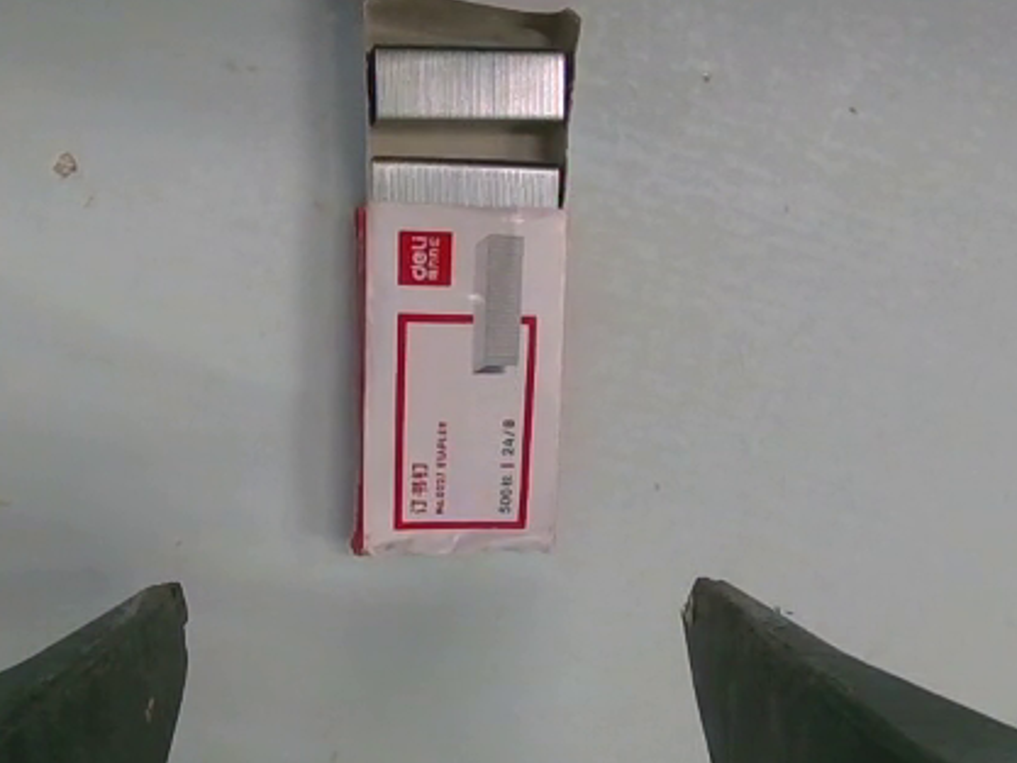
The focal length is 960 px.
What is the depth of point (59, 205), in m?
0.175
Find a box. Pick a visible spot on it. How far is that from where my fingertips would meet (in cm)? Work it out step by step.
Where the fingertips would meet: at (433, 591), depth ~ 14.9 cm
Box: at (471, 49), depth ~ 17.7 cm
Forward = object depth - fingertip depth = 17.7 - 14.9 = 2.8 cm
Right of the fingertips ~ 0.7 cm
Down from the fingertips ~ -9.8 cm
Total distance = sqrt(forward**2 + right**2 + down**2) = sqrt(2.8**2 + 0.7**2 + (-9.8)**2) = 10.2 cm
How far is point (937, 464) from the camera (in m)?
0.220
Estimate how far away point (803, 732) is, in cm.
10.2
